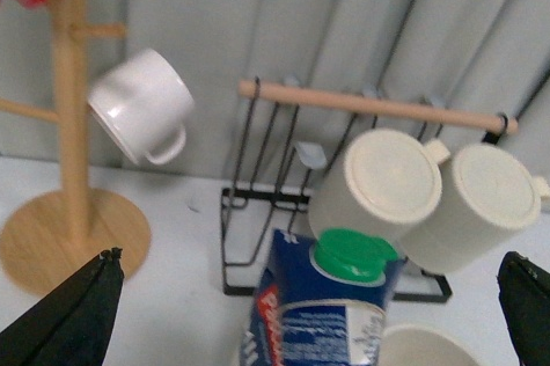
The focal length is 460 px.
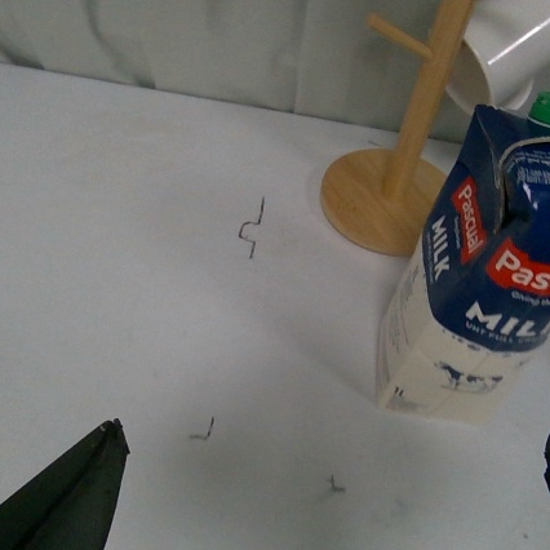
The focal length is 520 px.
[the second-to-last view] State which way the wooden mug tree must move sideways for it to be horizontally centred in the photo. right
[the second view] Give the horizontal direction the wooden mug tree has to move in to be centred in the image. left
